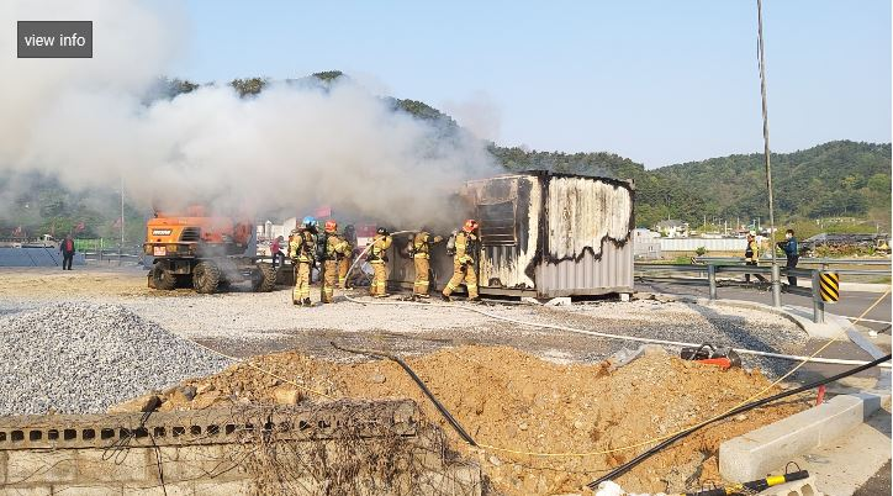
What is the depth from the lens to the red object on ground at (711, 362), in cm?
727.5
